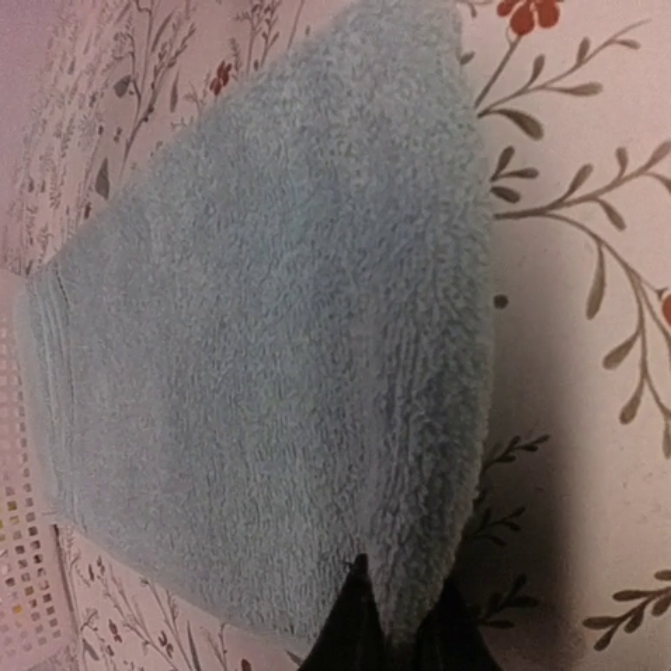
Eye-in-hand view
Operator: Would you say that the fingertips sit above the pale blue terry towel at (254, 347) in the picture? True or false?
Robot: false
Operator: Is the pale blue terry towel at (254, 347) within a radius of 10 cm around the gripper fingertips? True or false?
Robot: true
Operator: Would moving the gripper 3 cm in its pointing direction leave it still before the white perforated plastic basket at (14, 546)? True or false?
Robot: true
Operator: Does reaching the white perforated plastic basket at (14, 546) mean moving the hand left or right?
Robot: left
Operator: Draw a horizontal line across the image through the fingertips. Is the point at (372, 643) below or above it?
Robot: below
